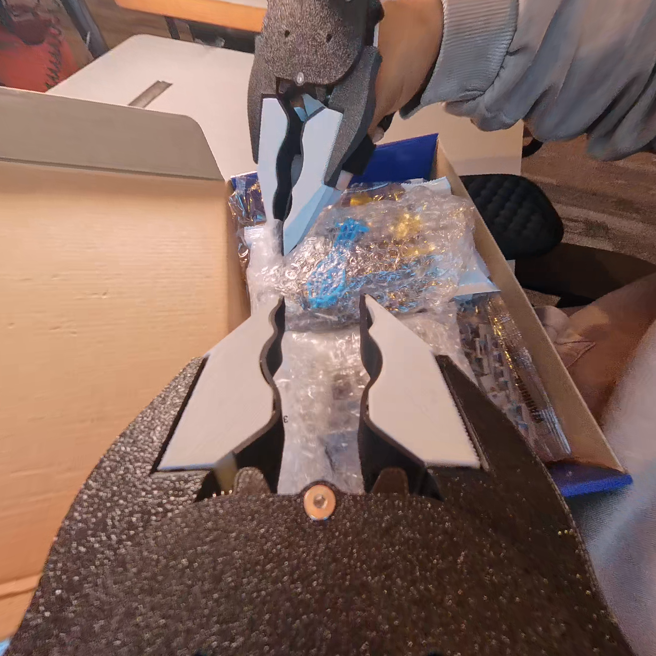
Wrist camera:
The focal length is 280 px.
does the camera sit more than 0.1 m from the grey sleeve near 549,64
Options: No | Yes
Yes

From where this photo was taken, how far away is the surface at 653,515?
Options: 0.05 m | 0.16 m | 0.09 m | 0.03 m
0.16 m

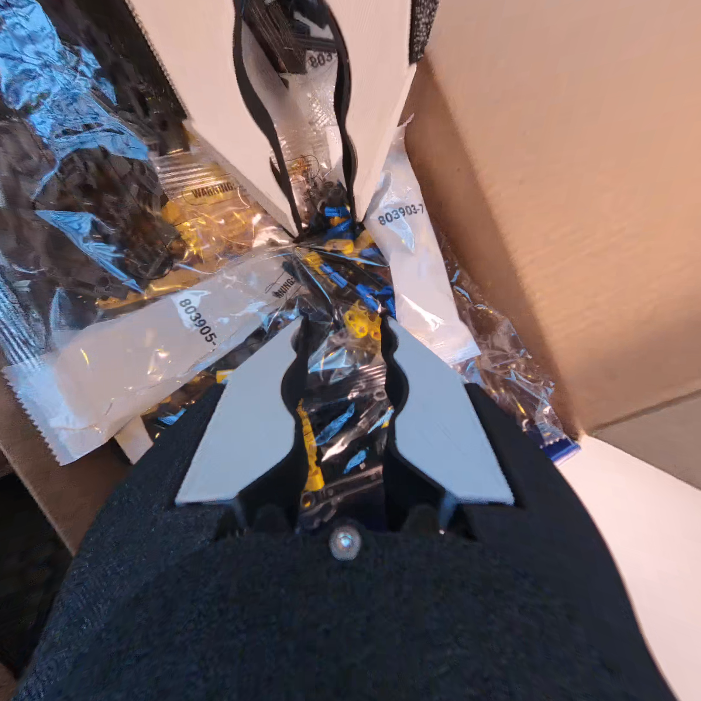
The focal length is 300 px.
does the camera sit more than 0.1 m from the white tabletop near 646,552
Options: Yes | No
Yes

From where this photo was taken, how far away is the surface at 230,458?
Options: 0.03 m | 0.07 m
0.07 m

